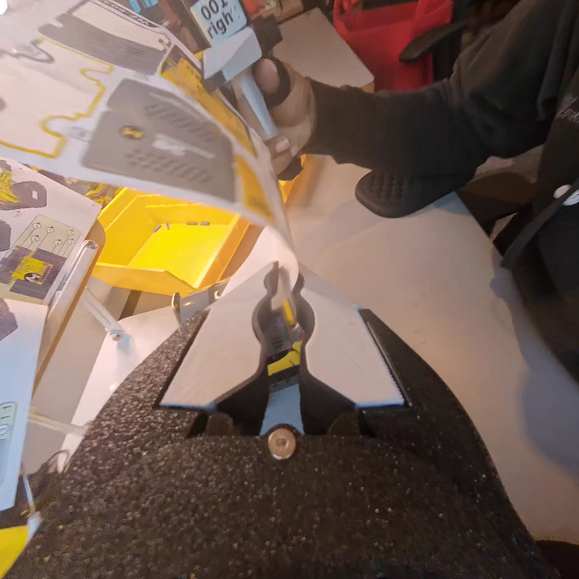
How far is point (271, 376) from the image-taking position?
0.871ft

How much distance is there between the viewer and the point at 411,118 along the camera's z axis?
1.010 feet

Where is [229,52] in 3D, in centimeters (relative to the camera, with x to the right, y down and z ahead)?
(-3.5, -14.0, 14.3)

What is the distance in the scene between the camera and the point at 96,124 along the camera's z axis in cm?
7.2

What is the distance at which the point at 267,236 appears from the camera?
14.0 centimetres

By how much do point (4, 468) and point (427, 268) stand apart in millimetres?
427

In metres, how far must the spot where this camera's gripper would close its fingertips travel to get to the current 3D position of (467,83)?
0.329

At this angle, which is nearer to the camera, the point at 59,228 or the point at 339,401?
the point at 339,401

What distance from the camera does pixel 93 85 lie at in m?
0.079

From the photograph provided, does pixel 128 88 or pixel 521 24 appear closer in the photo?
pixel 128 88

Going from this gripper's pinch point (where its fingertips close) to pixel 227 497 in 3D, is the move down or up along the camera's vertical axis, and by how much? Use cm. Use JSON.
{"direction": "down", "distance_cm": 5.2}

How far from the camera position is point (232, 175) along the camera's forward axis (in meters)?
0.102

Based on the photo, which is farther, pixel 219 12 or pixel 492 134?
pixel 492 134

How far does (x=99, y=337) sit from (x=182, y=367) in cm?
47.6

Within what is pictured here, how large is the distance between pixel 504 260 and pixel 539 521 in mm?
224

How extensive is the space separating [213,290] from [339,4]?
54.15 inches

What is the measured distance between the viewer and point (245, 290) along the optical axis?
107mm

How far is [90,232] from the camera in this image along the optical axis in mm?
312

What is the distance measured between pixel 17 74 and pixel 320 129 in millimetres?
284

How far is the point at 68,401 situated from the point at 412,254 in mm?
558

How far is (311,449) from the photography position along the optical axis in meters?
0.051

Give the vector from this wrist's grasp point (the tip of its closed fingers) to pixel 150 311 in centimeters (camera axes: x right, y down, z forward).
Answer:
(-24.5, 5.3, 27.7)

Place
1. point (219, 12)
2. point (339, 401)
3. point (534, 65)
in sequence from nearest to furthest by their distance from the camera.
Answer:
point (339, 401) < point (219, 12) < point (534, 65)

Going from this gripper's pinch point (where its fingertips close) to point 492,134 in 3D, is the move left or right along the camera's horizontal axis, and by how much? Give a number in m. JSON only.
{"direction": "right", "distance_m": 0.245}

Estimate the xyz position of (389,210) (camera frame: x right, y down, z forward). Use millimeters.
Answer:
(159, -126, 386)

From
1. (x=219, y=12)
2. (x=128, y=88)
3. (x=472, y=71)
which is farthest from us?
(x=472, y=71)

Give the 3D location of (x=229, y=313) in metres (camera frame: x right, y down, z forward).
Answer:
(-0.023, 0.009, 0.095)
